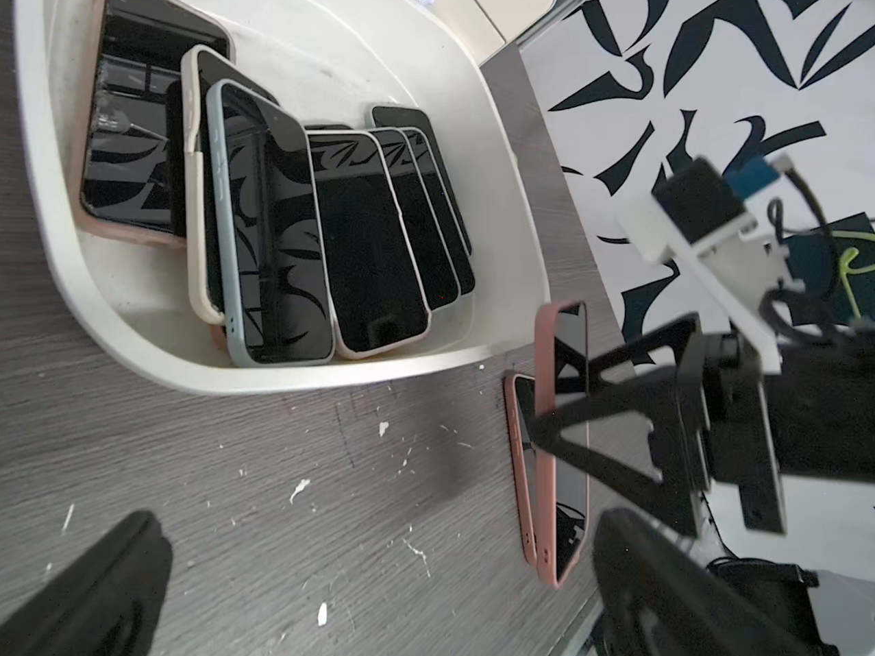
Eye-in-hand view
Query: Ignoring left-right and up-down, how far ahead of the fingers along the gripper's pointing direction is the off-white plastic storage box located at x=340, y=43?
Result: 385 millimetres
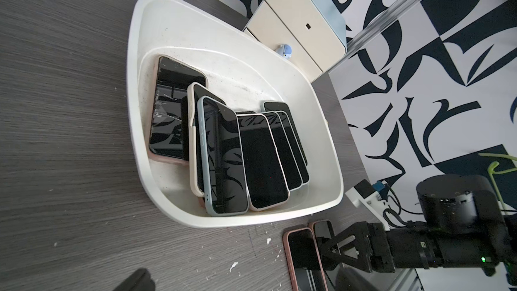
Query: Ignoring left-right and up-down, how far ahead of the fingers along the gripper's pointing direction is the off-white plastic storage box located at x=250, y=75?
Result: 383 millimetres
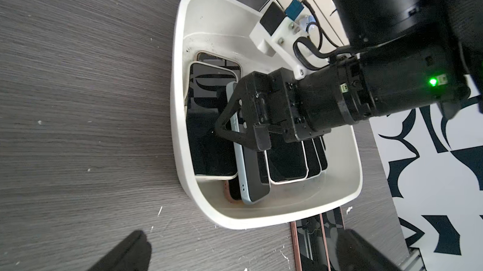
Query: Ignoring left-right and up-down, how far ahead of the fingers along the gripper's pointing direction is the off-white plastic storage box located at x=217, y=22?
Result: 276 millimetres
